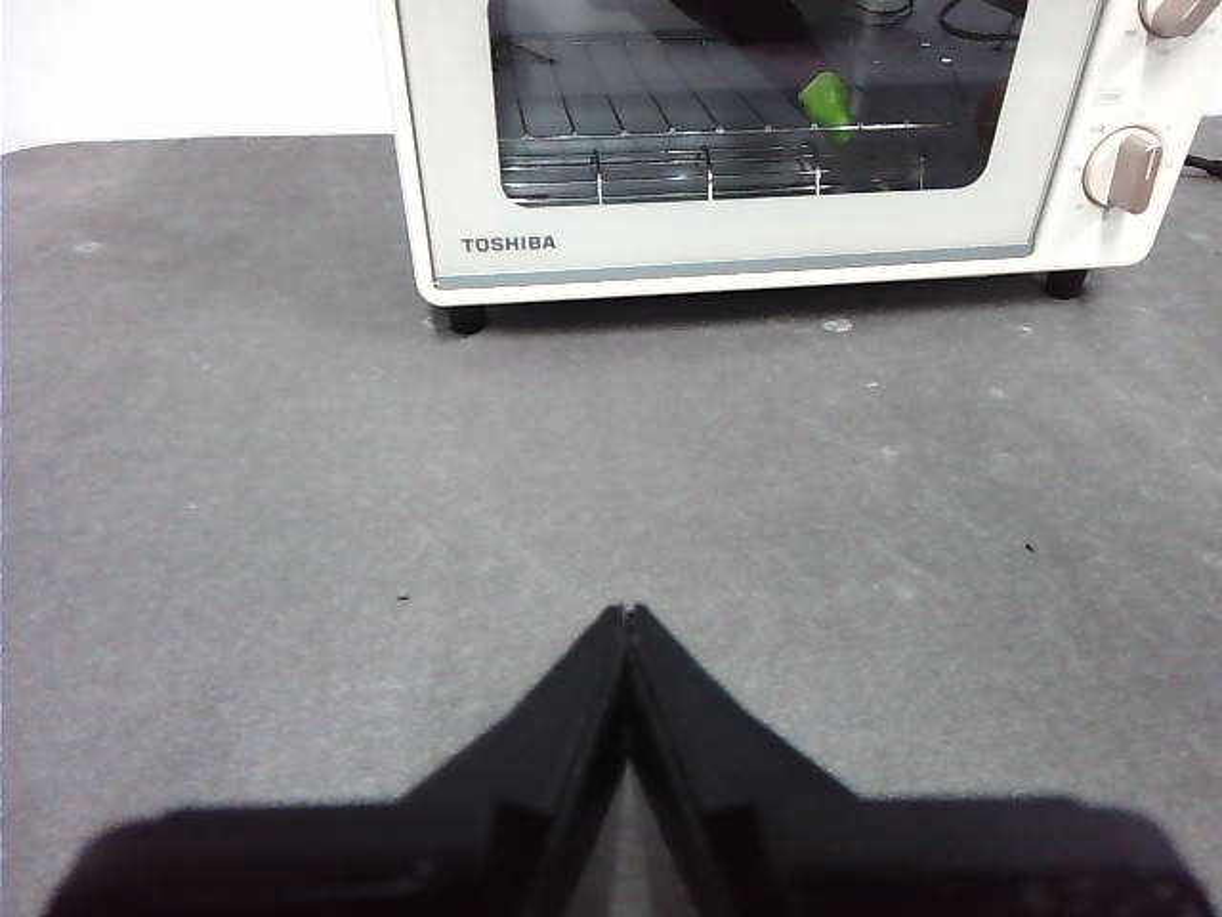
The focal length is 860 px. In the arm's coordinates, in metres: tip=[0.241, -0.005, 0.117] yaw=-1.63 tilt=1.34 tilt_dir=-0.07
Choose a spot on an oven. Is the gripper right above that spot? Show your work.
Oven: at (764, 228)
Spot straight below the gripper: below the picture
Error right in the picture ~ 0.066 m
Error up in the picture ~ 0.308 m
Picture right, in the arm's axes = (cos(yaw), sin(yaw)) = (cos(-1.63), sin(-1.63)) = (-0.059, -0.998)
Picture up, in the arm's axes = (-sin(yaw), cos(yaw)) = (0.998, -0.059)
Move = error right * picture right + error up * picture up = 0.066 * (-0.059, -0.998) + 0.308 * (0.998, -0.059) = (0.303, -0.084) m
New position = tip + move = (0.241, -0.005) + (0.303, -0.084) = (0.544, -0.089) m
Distance to move = sqrt(0.303**2 + (-0.084)**2) = 0.314 m
Lined up (within 0.02 m)? 0.314 >= 0.02, so no
